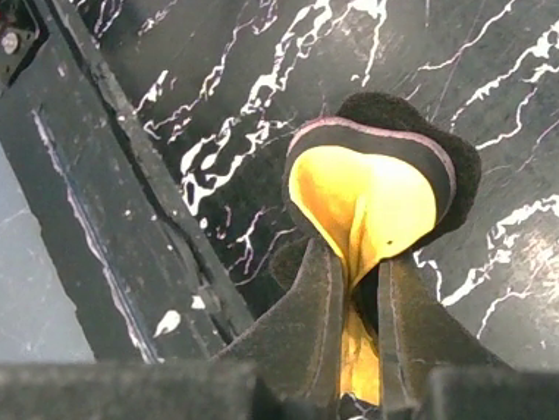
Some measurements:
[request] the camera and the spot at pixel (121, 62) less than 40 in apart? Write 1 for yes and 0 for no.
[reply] 1
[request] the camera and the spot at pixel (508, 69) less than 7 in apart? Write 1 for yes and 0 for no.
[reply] 0
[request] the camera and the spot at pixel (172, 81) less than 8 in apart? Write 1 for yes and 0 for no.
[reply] 0
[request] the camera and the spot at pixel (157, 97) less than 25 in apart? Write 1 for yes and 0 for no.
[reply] 1
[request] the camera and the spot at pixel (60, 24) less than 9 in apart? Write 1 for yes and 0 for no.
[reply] 0
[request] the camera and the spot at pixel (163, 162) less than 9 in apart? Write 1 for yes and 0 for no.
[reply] 0
